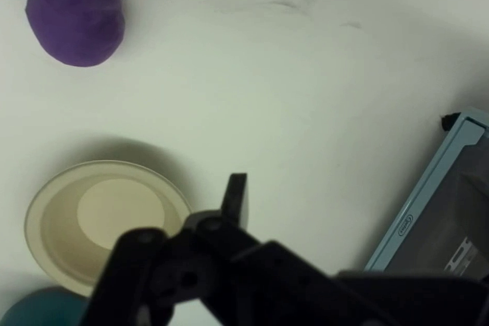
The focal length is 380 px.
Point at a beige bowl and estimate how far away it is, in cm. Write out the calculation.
Location: (109, 197)
Opposite edges: (36, 260), (158, 174)
Span in pixels = sqrt((158 - 36)^2 + (260 - 174)^2) = 149 px
Physical span ≈ 15.2 cm
Depth = focal length * physical span / span in pixels = 380 * 15.2 / 149 = 38.8 cm
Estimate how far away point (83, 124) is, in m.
0.37
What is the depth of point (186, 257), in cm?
11.2
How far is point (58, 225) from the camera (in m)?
0.38
